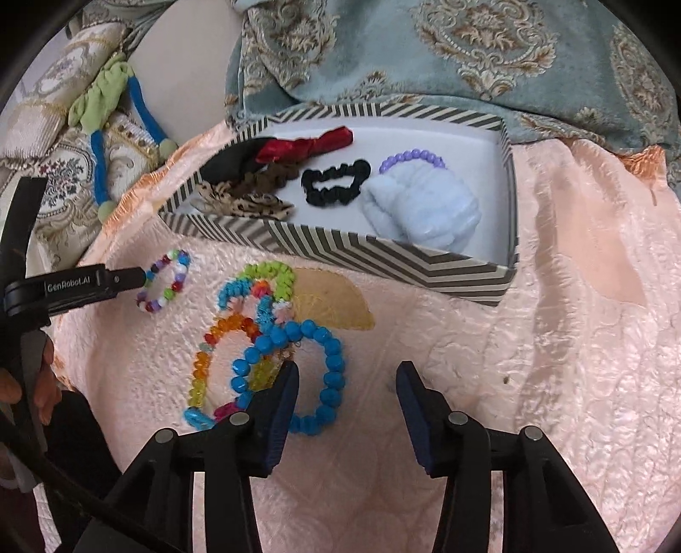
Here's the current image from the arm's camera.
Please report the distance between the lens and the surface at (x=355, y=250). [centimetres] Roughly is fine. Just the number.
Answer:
14
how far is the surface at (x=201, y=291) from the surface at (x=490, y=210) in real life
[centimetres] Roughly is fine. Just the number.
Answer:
23
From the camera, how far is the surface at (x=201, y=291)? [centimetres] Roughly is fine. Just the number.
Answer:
19
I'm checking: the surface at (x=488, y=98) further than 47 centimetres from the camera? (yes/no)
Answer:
no
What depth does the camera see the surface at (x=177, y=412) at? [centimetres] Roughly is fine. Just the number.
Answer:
13
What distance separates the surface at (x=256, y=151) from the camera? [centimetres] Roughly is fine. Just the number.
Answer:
25
